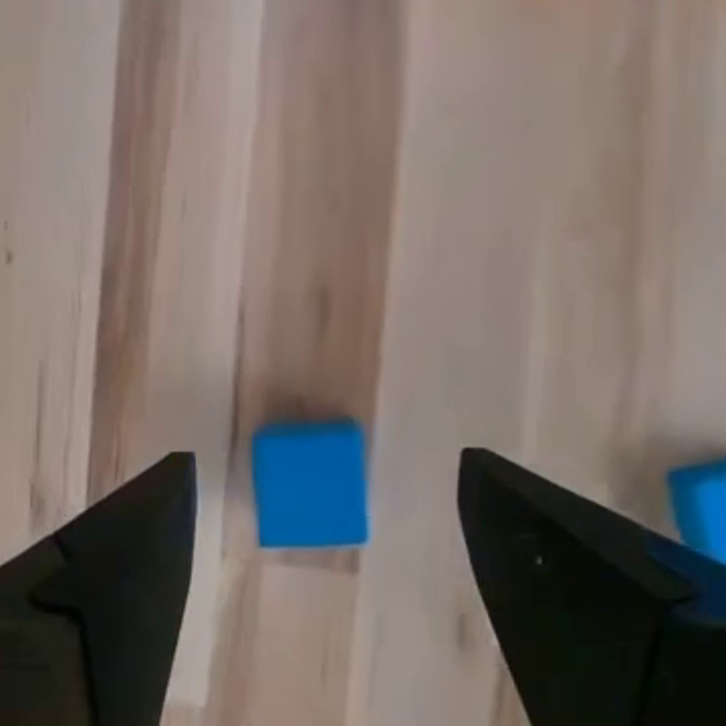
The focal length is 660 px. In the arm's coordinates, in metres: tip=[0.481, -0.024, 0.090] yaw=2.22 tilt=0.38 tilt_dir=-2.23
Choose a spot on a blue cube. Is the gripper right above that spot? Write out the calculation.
Blue cube: at (311, 485)
Spot straight below the gripper: (338, 436)
Offset right in the picture ≈ -0.006 m
Offset up in the picture ≈ -0.013 m
Picture right, in the arm's axes = (cos(yaw), sin(yaw)) = (cos(2.22), sin(2.22)) = (-0.605, 0.797)
Picture up, in the arm's axes = (-sin(yaw), cos(yaw)) = (-0.797, -0.605)
Move = offset right · picture right + offset up · picture up = -0.006 · (-0.605, 0.797) + (-0.013) · (-0.797, -0.605) = (0.014, 0.003) m
Goal = tip + move = (0.481, -0.024) + (0.014, 0.003) = (0.495, -0.021) m
Distance to move = √(0.014² + 0.003²) = 0.014 m
Lined up (within 0.02 m)? 0.014 < 0.02, so yes
